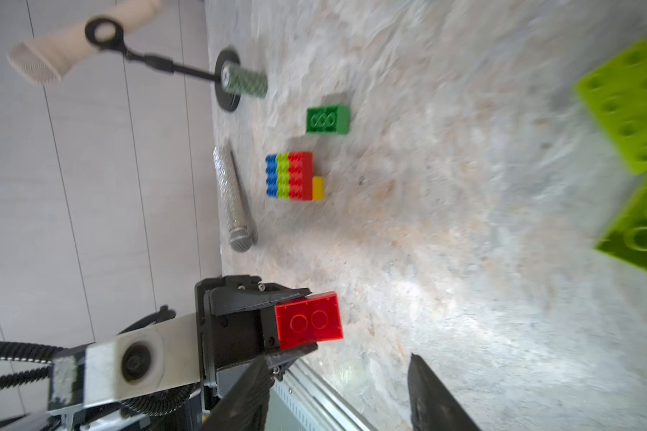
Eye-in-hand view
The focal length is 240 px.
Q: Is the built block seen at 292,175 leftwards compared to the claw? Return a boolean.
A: true
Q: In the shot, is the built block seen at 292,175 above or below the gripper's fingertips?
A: In the shot, the built block seen at 292,175 is above the gripper's fingertips.
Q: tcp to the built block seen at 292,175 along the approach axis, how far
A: About 0.290m, forward only.
